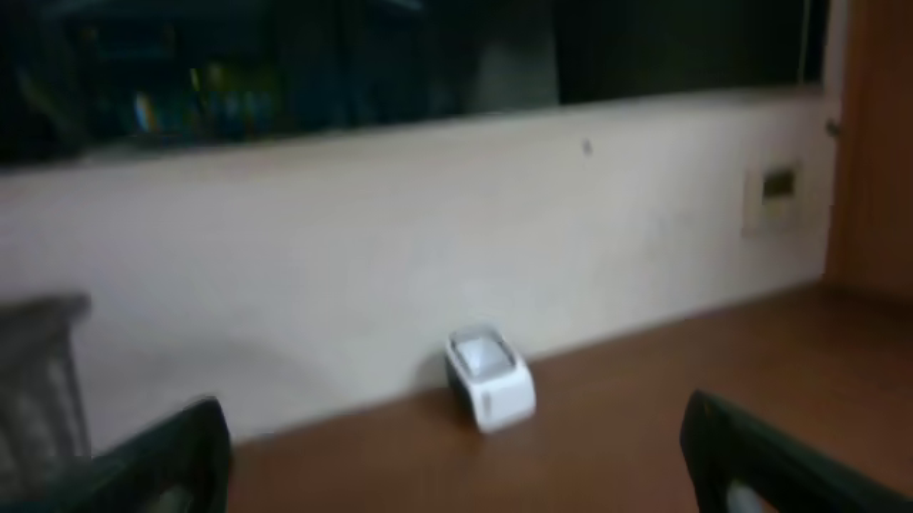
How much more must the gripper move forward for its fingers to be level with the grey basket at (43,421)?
159mm in the pointing direction.
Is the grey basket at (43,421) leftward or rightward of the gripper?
I'd say left.
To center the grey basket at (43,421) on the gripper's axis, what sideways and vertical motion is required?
The gripper should go 282mm left and 164mm down.
